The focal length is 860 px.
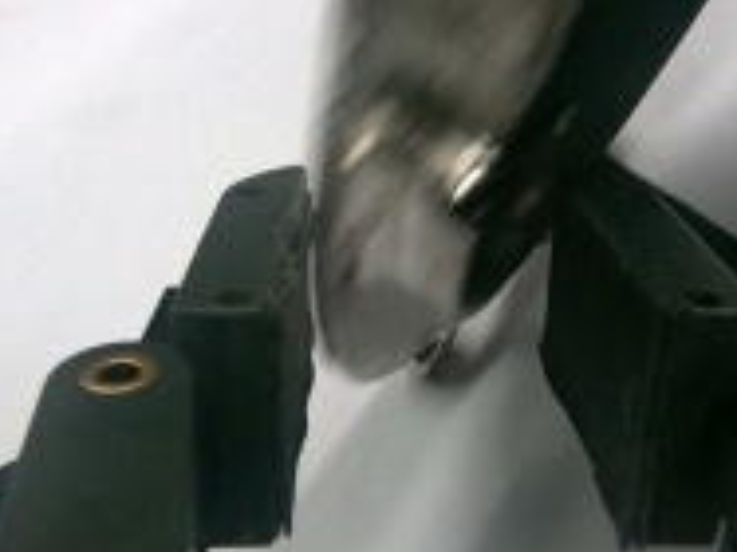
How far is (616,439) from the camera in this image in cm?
8.7

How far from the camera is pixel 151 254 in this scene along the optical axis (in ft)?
0.62

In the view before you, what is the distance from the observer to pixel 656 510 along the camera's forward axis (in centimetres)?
8.4

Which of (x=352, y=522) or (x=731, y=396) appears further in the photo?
(x=352, y=522)

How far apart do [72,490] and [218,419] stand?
21 millimetres

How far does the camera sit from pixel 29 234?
0.21 m

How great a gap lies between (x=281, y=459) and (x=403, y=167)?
0.03 m

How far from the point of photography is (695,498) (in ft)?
0.27

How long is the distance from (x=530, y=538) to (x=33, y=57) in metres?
0.21

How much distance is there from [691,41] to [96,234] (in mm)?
142

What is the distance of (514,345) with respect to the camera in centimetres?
15.2

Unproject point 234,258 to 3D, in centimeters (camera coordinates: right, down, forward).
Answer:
(-1.4, -0.2, 8.8)

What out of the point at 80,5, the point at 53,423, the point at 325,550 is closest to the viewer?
the point at 53,423

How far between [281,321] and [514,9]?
37mm

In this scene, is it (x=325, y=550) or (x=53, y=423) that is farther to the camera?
(x=325, y=550)

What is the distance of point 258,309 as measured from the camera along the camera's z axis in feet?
0.26

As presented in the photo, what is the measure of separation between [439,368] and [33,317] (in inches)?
3.66

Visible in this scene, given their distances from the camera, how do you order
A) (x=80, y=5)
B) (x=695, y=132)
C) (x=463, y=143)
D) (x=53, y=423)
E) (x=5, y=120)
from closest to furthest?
(x=53, y=423)
(x=463, y=143)
(x=695, y=132)
(x=5, y=120)
(x=80, y=5)

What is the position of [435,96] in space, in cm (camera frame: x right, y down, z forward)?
(0.7, -1.8, 8.7)

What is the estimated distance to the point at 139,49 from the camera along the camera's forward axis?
0.25m

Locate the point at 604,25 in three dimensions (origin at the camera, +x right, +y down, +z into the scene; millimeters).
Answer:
(24, -25, 85)

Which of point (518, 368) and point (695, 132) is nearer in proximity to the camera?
point (518, 368)

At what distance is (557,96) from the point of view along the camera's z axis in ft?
0.29
